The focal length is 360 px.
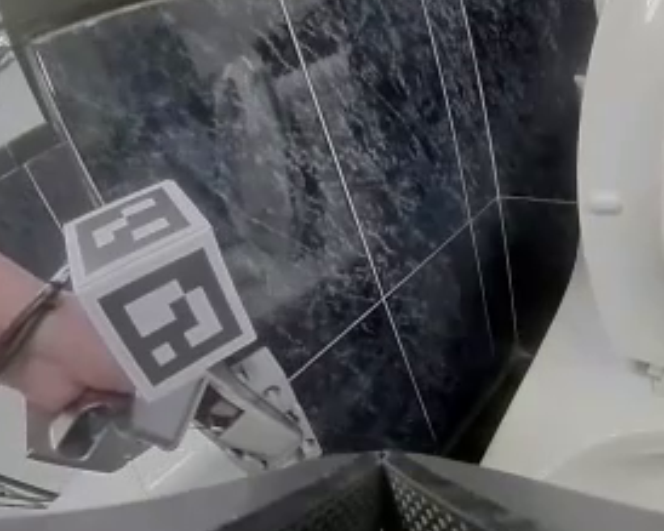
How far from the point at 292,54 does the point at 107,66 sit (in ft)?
0.578

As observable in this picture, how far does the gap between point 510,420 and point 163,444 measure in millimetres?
299

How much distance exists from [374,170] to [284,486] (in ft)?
1.329

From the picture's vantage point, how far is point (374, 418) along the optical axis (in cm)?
53.6

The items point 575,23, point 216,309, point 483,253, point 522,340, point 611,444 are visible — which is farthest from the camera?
point 522,340

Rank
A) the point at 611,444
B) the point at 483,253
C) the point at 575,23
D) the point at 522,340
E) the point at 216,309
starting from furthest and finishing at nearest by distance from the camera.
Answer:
the point at 522,340
the point at 483,253
the point at 575,23
the point at 611,444
the point at 216,309

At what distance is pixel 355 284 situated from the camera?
46.2cm

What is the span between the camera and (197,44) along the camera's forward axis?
0.293m

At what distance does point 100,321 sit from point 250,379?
12.4 cm

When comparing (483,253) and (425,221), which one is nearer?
(425,221)

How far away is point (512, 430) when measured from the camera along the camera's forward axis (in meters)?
0.302

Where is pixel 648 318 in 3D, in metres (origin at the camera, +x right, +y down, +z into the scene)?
(0.263, 0.046, 0.236)

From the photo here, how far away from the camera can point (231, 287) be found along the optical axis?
0.582 feet

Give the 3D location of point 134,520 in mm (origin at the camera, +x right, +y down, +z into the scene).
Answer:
(-42, 51, 63)

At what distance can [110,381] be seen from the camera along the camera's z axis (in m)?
0.185

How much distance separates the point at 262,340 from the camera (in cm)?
39.6

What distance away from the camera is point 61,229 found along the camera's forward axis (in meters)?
0.263

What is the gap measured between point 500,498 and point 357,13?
1.534 ft

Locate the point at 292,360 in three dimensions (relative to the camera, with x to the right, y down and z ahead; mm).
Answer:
(-48, 111, 424)

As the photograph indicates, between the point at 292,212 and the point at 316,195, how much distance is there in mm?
35

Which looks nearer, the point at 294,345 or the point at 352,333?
the point at 294,345

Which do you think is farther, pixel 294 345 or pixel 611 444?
pixel 294 345

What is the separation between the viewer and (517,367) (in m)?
0.808
